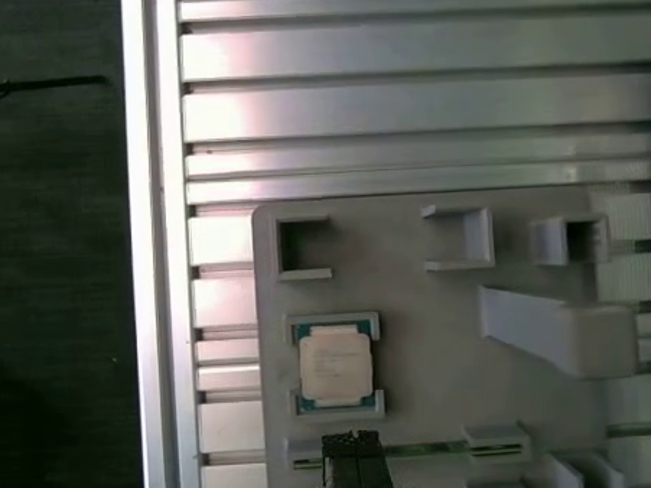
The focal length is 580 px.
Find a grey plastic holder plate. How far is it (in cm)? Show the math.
Position in the image: (448, 380)
Edge pixels: (419, 195), (436, 440)
Apparent size = √((436 - 419)² + (440 - 195)²) = 246 px
Physical size ≈ 15.5 cm
Distance = focal length · physical size / apparent size = 580 · 15.5 / 246 = 36.5 cm
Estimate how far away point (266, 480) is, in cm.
36.4
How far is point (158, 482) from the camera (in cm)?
36.4
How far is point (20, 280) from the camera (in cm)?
120.3
